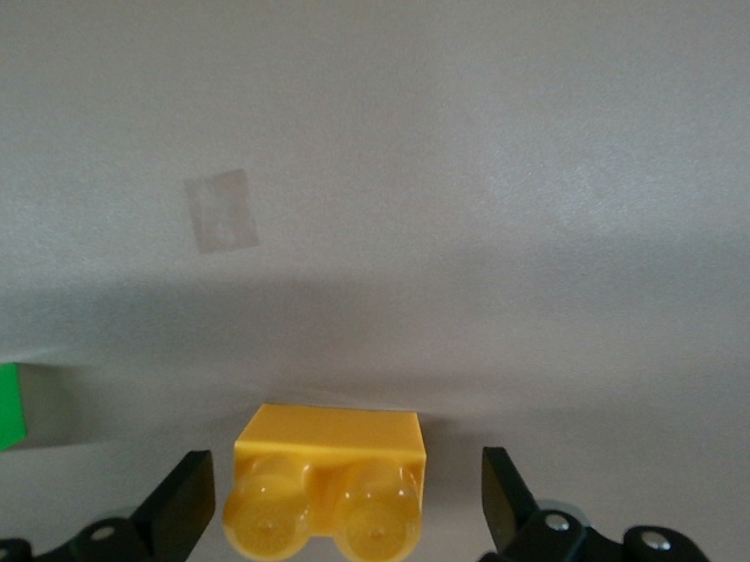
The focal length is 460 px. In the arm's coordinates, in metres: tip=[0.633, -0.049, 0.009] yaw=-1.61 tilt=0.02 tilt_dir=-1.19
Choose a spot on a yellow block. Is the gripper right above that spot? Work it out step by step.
Yellow block: at (336, 473)
Going straight down, the gripper lands at: (350, 457)
Offset right in the picture ≈ -0.004 m
Offset up in the picture ≈ 0.003 m
Picture right, in the arm's axes = (cos(yaw), sin(yaw)) = (cos(-1.61), sin(-1.61)) = (-0.039, -0.999)
Picture up, in the arm's axes = (-sin(yaw), cos(yaw)) = (0.999, -0.039)
Move = offset right × picture right + offset up × picture up = -0.004 × (-0.039, -0.999) + 0.003 × (0.999, -0.039) = (0.003, 0.004) m
Target = tip + move = (0.633, -0.049) + (0.003, 0.004) = (0.636, -0.045) m
Distance to move = √(0.003² + 0.004²) = 0.005 m
Lined up (within 0.02 m)? 0.005 < 0.02, so yes
